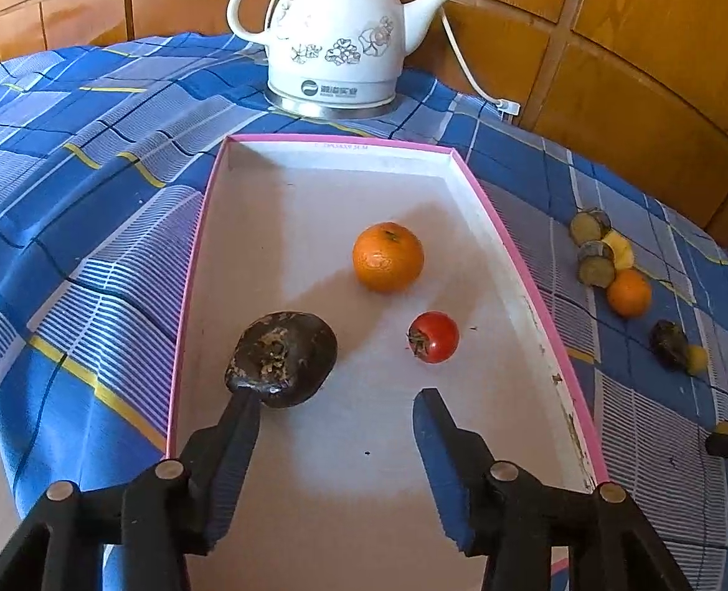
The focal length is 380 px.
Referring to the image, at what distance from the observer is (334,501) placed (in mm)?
147

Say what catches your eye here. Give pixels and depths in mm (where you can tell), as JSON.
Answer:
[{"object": "pink-rimmed tray", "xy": [525, 291], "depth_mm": 215}, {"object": "small red fruit", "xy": [434, 336], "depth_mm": 183}, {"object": "dark water chestnut", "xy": [283, 358]}, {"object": "tangerine", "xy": [388, 257], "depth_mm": 201}]

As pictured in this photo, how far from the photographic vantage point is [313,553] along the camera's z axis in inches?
5.12

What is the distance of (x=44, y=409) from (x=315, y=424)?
14.7cm

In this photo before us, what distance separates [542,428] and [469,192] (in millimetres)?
176

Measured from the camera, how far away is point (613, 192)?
1.361 ft

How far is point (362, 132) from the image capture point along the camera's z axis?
351mm

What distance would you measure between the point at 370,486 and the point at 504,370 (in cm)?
10.1

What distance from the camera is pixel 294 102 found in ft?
1.19

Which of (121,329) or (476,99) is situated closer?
(121,329)

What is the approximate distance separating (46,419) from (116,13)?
0.82 metres

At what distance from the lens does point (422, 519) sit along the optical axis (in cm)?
14.7

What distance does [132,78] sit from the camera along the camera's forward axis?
1.345ft

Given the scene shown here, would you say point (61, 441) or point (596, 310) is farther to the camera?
point (596, 310)

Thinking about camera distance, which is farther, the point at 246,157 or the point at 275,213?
the point at 246,157

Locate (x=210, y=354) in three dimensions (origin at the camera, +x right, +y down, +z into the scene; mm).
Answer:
(-76, 29, 177)

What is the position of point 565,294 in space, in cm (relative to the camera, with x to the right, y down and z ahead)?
(15.4, -0.1, 26.4)

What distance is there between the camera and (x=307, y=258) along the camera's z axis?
9.13 inches
